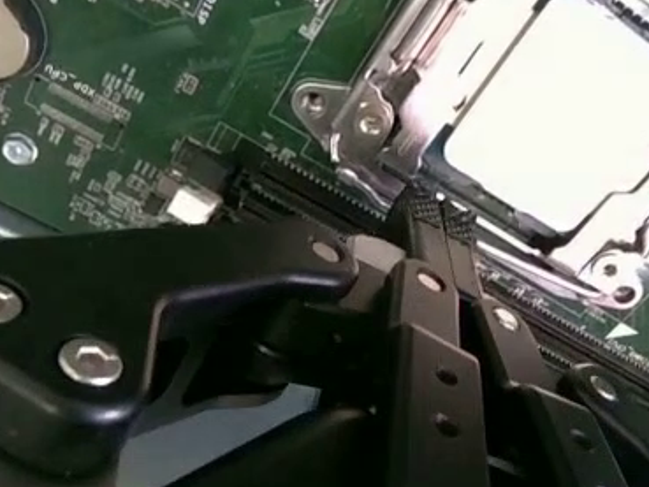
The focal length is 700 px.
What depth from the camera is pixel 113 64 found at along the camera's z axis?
15.7 centimetres

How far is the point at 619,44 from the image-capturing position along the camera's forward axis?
139 millimetres

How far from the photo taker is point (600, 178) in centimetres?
15.5

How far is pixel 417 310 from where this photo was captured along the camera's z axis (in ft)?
0.346

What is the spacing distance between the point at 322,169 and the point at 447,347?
0.256ft

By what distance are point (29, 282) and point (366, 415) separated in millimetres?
44

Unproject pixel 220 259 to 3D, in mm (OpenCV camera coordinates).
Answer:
(-14, 2, 100)

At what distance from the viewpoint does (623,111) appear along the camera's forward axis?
0.146 meters

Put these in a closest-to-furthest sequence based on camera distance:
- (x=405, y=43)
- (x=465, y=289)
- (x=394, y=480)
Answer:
(x=394, y=480), (x=465, y=289), (x=405, y=43)

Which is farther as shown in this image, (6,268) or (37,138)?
(37,138)

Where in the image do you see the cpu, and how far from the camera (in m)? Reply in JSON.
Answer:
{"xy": [568, 108], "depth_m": 0.146}

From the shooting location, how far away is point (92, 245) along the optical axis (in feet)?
0.299

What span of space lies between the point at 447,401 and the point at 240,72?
0.318 feet

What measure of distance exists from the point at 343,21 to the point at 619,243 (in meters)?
0.084

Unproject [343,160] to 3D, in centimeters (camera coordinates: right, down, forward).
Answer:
(0.5, -1.9, 16.1)

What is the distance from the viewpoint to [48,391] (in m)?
0.068

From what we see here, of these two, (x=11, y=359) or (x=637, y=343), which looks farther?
(x=637, y=343)

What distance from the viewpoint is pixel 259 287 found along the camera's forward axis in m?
0.100
